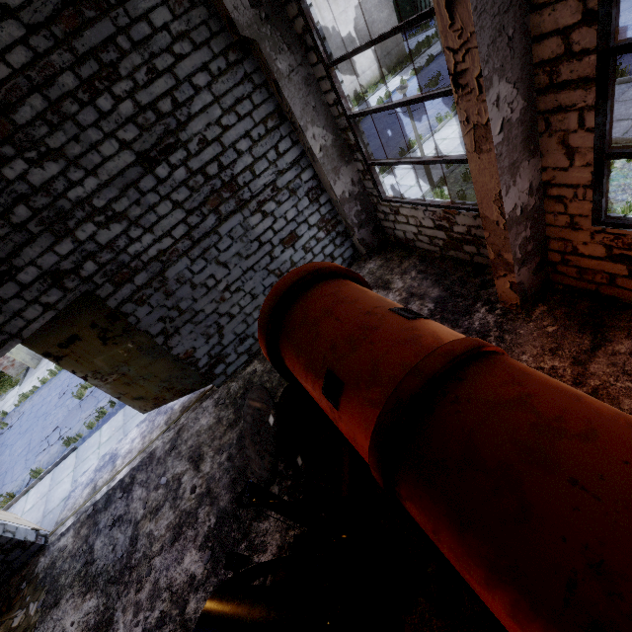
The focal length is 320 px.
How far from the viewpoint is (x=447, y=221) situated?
6578mm

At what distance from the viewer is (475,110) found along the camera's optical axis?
362 cm

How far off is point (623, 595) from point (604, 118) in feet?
14.3

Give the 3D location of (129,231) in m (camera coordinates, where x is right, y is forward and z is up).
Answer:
(-3.70, 6.29, 1.68)

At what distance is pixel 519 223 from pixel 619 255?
4.46 feet

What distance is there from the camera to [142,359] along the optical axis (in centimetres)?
805

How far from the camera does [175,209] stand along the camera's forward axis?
21.4 feet

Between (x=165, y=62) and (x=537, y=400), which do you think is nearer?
(x=537, y=400)

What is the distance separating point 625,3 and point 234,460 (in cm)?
2188

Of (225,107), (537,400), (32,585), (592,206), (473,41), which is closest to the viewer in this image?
(537,400)

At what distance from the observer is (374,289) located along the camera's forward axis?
8.02 m

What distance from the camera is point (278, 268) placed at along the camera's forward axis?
814 centimetres

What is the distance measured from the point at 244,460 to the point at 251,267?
4.38m

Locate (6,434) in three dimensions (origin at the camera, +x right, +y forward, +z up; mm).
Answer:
(-15185, 15500, -5788)

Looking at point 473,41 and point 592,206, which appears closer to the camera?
point 473,41

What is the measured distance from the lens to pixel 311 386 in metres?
4.68

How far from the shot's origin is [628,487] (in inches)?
78.9

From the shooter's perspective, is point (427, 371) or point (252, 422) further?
point (252, 422)

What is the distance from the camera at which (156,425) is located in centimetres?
916

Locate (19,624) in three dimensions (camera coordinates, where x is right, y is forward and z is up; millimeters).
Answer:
(-6181, 6582, -6428)

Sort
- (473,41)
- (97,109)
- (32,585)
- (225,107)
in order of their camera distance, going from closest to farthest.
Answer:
(473,41)
(97,109)
(225,107)
(32,585)

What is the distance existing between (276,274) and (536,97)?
5.92 meters

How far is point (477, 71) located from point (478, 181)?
131 cm
